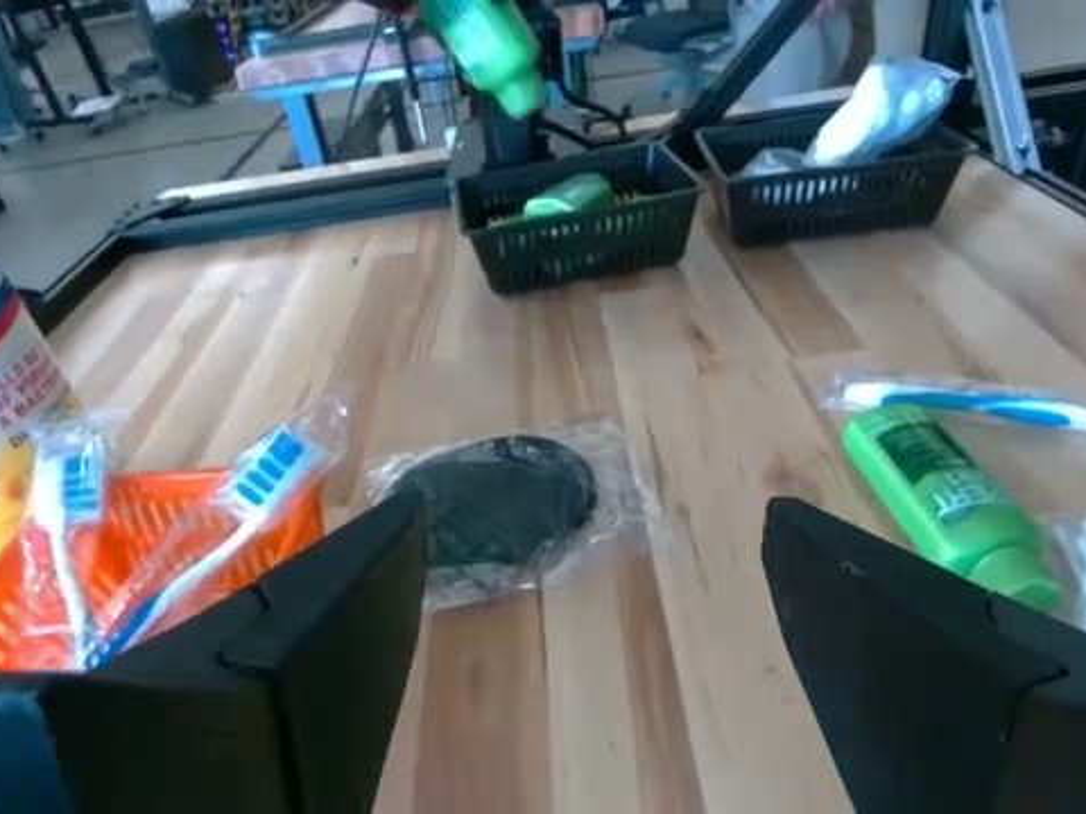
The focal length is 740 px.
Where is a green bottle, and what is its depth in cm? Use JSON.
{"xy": [967, 523], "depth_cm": 25.3}
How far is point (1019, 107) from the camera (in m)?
0.55
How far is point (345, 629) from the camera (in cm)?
7.1
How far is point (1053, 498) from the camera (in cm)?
28.4
